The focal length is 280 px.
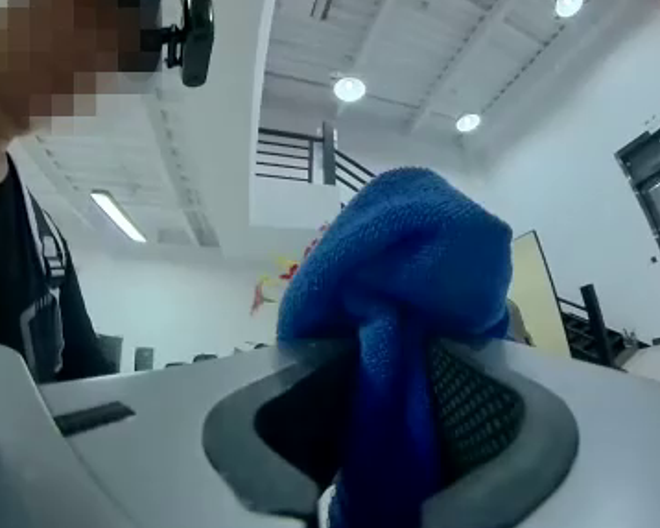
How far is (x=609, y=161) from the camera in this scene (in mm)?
2986

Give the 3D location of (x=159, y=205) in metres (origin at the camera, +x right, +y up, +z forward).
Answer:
(-2.076, 0.604, 3.214)

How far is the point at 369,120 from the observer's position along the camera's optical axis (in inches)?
229.71

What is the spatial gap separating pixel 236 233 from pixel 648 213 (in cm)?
598.1

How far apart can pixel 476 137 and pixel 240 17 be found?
6929mm

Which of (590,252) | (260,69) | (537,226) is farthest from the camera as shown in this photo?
(537,226)

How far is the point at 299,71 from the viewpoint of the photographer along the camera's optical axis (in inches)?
183.84

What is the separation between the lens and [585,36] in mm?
2606

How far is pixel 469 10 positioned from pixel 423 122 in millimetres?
2948

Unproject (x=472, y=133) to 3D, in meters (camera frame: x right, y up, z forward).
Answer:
(3.709, 3.360, 6.123)

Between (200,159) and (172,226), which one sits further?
(172,226)

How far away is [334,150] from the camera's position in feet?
12.488

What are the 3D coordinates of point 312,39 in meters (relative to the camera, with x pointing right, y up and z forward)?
(-0.506, 3.882, 4.002)

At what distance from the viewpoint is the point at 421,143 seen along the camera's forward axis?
6.014 m

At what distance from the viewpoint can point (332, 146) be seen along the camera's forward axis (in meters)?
3.827

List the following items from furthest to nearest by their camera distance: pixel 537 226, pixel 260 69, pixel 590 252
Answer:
pixel 537 226, pixel 590 252, pixel 260 69

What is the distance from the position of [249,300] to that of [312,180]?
6.555 ft

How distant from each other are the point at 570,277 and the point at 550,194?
1.691m

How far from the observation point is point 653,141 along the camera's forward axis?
2205 mm

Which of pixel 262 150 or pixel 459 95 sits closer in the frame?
pixel 262 150

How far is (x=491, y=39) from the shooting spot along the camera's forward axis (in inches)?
140.95

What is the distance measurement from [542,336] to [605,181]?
12.407ft
